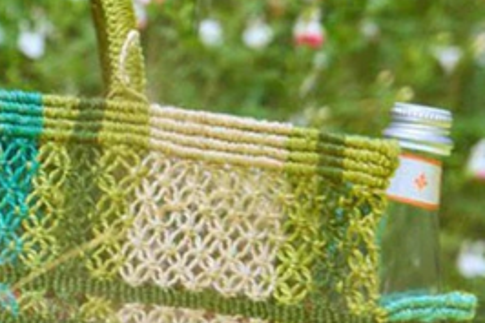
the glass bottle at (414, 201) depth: 132 cm
